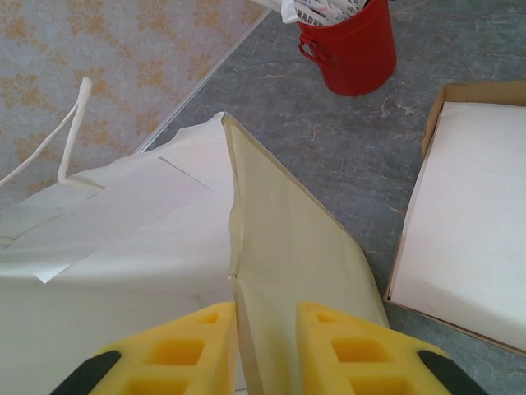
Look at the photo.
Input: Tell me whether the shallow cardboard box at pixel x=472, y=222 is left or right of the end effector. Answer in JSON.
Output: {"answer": "right"}
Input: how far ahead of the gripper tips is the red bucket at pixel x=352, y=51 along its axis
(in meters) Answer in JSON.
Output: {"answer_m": 0.294}
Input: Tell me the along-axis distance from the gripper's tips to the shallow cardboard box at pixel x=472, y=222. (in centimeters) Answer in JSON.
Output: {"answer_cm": 16.5}
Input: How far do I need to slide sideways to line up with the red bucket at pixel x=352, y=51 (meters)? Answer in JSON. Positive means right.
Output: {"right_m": 0.088}
